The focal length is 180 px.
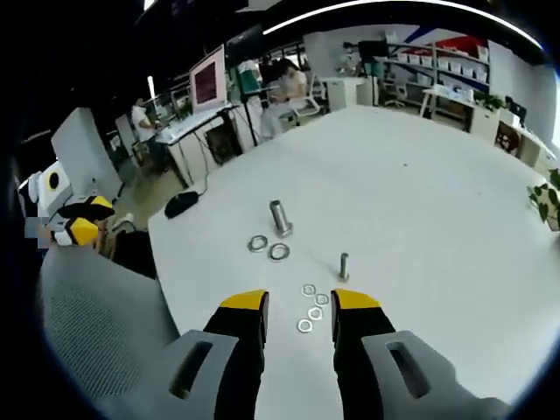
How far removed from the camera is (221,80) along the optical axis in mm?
507

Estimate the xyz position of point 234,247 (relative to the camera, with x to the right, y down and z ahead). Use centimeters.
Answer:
(-10.3, 6.8, 31.6)

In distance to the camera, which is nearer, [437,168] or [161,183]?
[437,168]

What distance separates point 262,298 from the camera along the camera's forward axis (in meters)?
0.093

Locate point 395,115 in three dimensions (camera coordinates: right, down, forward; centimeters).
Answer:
(51.0, -46.4, 72.9)

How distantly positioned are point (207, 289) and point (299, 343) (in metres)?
0.167

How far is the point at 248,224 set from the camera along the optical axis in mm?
352

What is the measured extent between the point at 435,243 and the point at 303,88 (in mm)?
2279

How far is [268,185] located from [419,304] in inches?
15.43

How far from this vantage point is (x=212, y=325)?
0.064 meters

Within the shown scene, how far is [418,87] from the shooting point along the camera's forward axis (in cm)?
311.9

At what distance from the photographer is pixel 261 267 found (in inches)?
10.84

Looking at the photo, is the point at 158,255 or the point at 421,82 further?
the point at 421,82

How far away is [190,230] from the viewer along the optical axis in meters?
0.373

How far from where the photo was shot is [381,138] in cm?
53.7

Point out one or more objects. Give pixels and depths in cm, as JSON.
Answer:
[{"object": "white tabletop", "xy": [420, 192], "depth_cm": 32.5}, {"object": "thin threaded stud", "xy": [344, 265], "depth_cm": 20.7}]

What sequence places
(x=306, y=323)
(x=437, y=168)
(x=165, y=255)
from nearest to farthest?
(x=306, y=323), (x=165, y=255), (x=437, y=168)

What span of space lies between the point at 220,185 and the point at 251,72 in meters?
1.546
